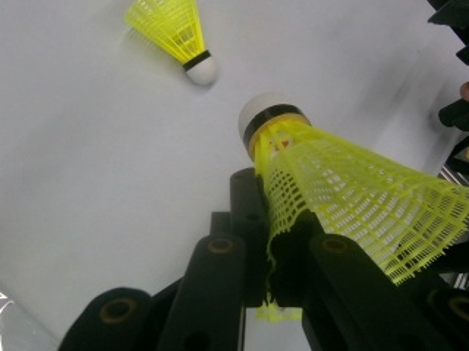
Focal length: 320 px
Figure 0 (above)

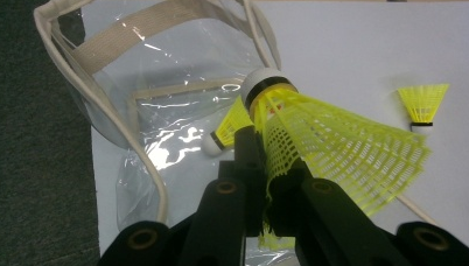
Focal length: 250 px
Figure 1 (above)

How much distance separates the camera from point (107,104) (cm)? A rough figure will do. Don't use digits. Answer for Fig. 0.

Twenty-five centimetres

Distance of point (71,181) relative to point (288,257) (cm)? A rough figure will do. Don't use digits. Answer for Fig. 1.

Eighty-nine centimetres

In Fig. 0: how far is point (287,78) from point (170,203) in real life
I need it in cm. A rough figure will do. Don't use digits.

Eighteen centimetres

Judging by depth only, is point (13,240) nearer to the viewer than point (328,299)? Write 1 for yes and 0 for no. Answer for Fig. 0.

0

